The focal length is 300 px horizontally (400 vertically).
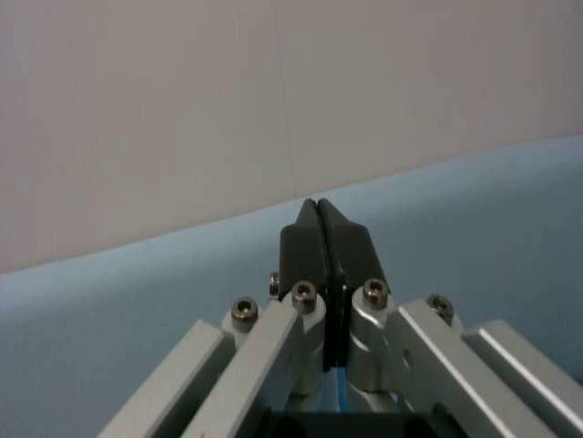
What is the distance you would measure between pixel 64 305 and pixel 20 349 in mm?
92

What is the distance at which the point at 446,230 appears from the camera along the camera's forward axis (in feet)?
1.78

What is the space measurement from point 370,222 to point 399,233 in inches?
2.17

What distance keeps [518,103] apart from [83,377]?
938 millimetres

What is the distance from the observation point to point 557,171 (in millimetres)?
562

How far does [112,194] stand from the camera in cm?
54.2

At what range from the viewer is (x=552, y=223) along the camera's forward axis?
0.56 meters

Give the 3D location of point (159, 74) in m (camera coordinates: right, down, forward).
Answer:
(-0.224, -0.190, 0.512)

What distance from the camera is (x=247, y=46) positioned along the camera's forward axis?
52.3cm

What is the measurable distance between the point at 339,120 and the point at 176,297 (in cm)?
38.5

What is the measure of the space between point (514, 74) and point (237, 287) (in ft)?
2.10

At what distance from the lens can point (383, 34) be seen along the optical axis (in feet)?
1.81

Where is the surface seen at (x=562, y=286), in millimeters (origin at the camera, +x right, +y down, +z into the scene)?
(538, 98, 579)

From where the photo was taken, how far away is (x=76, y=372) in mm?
517

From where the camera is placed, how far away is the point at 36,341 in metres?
0.50

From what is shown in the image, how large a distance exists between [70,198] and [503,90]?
0.85 meters

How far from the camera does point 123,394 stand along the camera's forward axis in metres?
0.54

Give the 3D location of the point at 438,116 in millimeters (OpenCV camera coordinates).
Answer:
(305, -159, 600)
